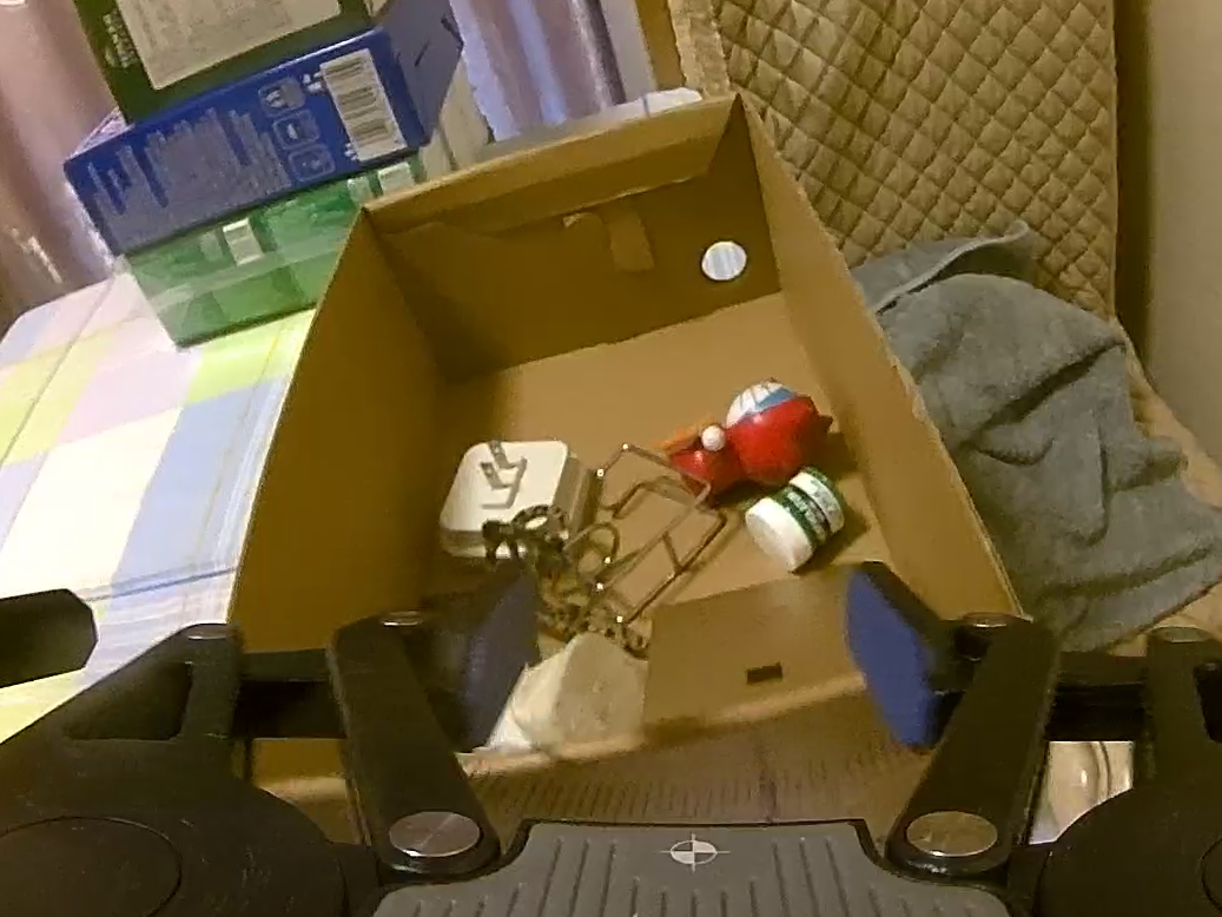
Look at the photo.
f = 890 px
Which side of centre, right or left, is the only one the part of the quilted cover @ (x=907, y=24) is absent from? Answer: left
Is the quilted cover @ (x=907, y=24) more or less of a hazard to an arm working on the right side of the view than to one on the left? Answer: more
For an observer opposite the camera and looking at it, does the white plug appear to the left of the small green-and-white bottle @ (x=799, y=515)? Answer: no
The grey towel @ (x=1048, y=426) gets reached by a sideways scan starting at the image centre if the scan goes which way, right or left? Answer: right
